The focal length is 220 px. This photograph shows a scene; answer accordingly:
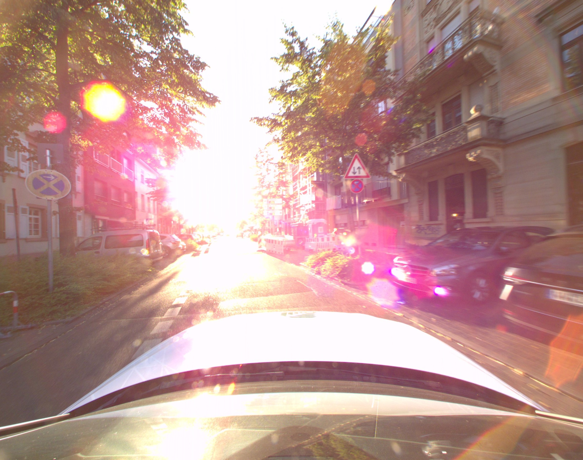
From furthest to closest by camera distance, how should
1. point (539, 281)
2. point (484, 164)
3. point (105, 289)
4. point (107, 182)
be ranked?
point (107, 182)
point (484, 164)
point (105, 289)
point (539, 281)

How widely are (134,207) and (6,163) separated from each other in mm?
20058

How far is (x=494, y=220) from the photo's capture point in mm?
8761

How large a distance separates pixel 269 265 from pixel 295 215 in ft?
82.5

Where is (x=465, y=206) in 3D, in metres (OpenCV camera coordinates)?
(7.63, -0.98, 9.76)

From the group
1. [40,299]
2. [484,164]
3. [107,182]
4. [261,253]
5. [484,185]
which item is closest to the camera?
[40,299]

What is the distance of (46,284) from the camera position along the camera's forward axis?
4507 mm

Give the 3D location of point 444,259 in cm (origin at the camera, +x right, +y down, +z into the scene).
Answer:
(296, 61, 432)

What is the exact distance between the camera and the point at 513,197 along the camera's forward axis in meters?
8.18

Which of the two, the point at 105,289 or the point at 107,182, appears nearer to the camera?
the point at 105,289

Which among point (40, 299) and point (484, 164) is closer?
point (40, 299)

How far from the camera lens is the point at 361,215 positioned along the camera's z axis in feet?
58.0

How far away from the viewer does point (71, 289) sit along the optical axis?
454 cm

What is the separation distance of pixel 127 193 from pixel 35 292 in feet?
75.3

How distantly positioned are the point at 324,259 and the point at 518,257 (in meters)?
5.94

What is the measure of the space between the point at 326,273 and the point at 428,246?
3063mm

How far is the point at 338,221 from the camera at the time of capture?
69.8 ft

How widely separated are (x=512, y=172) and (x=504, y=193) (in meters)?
0.78

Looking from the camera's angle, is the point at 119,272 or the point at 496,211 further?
the point at 496,211

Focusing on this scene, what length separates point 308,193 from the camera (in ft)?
75.2

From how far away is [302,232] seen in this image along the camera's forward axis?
18357 millimetres

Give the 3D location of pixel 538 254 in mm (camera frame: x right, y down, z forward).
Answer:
(2895, 307, 2596)

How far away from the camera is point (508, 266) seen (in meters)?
2.71
